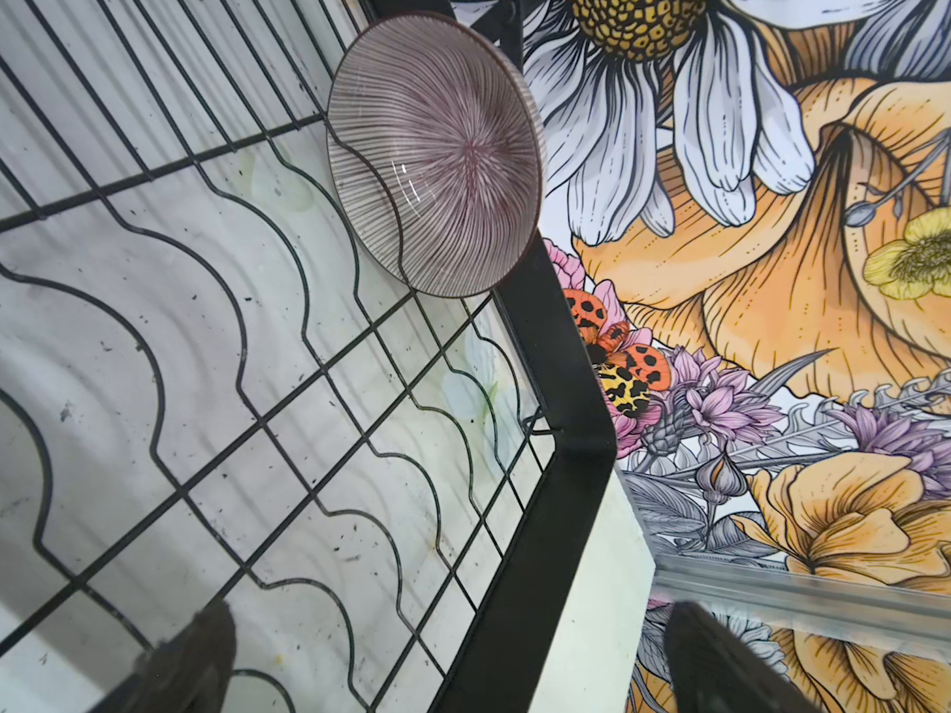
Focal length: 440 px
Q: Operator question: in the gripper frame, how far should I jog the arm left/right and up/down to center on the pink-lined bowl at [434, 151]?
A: Left 0.7 centimetres, up 8.2 centimetres
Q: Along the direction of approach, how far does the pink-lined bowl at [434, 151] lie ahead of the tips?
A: Approximately 19.7 centimetres
